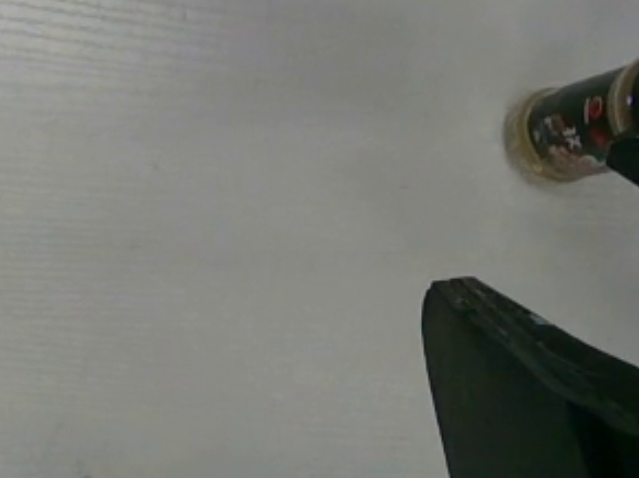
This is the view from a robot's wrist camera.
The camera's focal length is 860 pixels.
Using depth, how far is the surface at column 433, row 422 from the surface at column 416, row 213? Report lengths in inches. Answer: Measured point to point, the surface at column 433, row 422 and the surface at column 416, row 213 are 3.4in apart.
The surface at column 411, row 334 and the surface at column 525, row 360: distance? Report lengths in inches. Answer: The real-world distance between the surface at column 411, row 334 and the surface at column 525, row 360 is approximately 9.8in.
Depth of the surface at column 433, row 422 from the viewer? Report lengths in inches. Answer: Measured from the camera, the surface at column 433, row 422 is 14.3in away.
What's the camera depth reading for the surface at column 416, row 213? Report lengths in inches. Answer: From the lens, the surface at column 416, row 213 is about 14.1in away.
